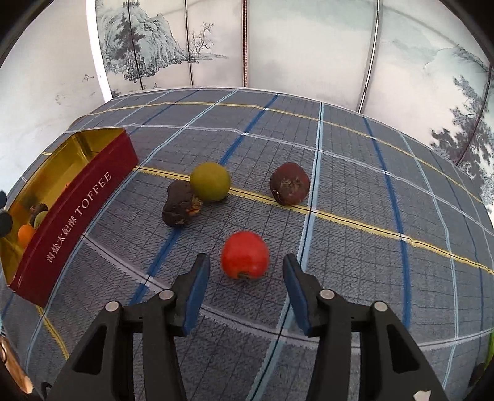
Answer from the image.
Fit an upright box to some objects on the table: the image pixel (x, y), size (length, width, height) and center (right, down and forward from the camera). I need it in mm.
1. dark brown lumpy object: [181, 204], [29, 26, 35], [-48, 9, 143] mm
2. dark brown lumpy object: [289, 184], [31, 28, 29], [36, -10, 163] mm

